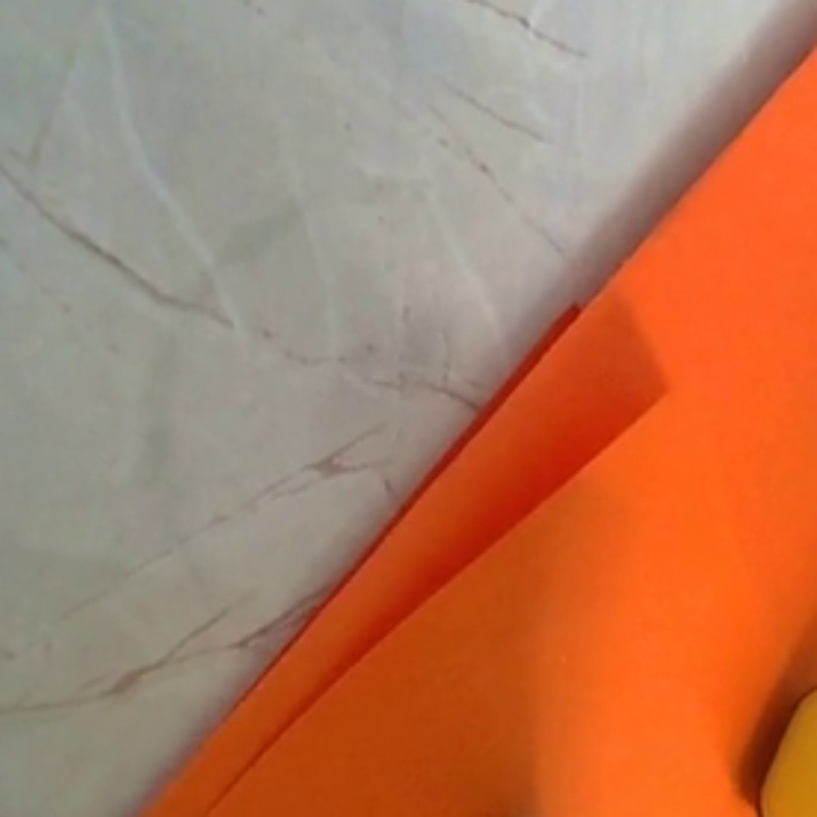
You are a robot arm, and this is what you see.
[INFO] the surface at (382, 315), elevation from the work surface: 0 inches
